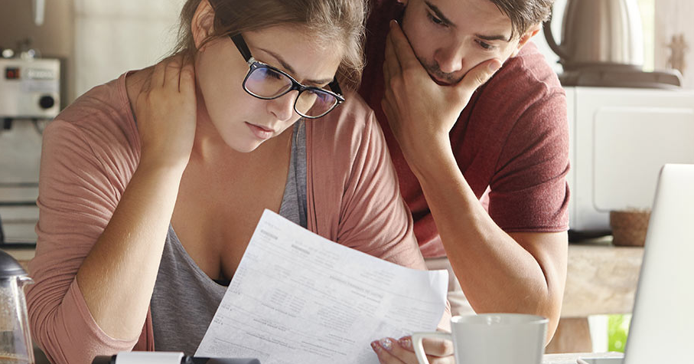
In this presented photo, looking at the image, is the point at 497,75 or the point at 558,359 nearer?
the point at 558,359

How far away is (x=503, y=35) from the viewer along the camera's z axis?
1.27 metres

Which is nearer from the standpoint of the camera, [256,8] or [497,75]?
[256,8]

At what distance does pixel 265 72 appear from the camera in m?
1.13

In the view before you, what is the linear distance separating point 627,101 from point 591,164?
18 centimetres

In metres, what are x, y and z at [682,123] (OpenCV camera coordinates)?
(0.84, -0.14, 2.27)

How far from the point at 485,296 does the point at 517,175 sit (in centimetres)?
22

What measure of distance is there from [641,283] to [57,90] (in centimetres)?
287

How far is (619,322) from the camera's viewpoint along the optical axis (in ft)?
13.7

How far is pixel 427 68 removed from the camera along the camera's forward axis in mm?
1401

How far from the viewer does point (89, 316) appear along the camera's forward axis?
1.04 m

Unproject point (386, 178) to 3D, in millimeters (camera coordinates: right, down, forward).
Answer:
(54, -4, 1264)

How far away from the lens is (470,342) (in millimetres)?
748

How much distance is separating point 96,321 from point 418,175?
1.78 feet

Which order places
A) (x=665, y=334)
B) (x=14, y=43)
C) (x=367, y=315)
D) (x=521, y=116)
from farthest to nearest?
(x=14, y=43)
(x=521, y=116)
(x=367, y=315)
(x=665, y=334)

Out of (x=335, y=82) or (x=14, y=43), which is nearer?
(x=335, y=82)

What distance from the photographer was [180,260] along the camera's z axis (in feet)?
4.02

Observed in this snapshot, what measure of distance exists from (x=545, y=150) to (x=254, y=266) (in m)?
0.57

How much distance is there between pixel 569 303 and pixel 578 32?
71 cm

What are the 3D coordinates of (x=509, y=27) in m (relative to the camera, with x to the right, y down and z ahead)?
(0.23, -0.21, 1.26)

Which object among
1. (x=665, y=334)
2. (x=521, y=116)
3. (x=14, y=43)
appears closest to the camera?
(x=665, y=334)

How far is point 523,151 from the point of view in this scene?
55.9 inches

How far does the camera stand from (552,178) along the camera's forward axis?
1424 mm
